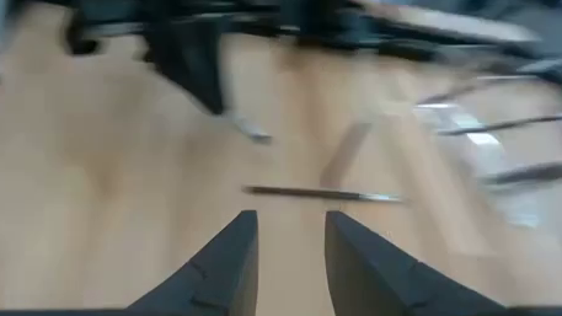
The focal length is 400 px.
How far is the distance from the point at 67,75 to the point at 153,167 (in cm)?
14.5

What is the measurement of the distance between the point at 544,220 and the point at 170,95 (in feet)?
1.235

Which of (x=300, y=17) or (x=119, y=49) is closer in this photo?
(x=119, y=49)

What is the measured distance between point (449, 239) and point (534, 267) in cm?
7.4

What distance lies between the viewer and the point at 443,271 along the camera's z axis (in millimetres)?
319

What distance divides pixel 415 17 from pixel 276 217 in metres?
0.466

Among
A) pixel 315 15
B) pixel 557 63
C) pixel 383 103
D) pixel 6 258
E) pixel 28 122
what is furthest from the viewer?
pixel 557 63

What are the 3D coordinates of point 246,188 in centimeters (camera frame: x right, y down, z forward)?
(-2.9, 2.5, 32.9)

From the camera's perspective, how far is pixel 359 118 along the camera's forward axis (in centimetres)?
43.1

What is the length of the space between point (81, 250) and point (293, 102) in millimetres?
253

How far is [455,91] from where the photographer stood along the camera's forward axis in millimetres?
514

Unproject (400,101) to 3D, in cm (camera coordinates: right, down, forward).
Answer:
(13.8, -6.6, 47.4)

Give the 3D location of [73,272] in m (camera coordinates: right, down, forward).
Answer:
(-0.134, 0.074, 0.247)

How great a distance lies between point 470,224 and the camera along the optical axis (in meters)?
0.362

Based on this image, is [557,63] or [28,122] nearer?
[28,122]

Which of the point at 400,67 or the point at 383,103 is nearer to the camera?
the point at 383,103

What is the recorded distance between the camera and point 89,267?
25.2 cm

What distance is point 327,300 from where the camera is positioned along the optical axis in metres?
0.278

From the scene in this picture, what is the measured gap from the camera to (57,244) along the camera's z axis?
0.844 feet

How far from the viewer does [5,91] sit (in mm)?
340

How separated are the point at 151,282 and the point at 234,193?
97 mm

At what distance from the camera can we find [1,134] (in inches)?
12.06

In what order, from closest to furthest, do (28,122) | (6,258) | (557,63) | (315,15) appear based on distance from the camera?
1. (6,258)
2. (28,122)
3. (315,15)
4. (557,63)
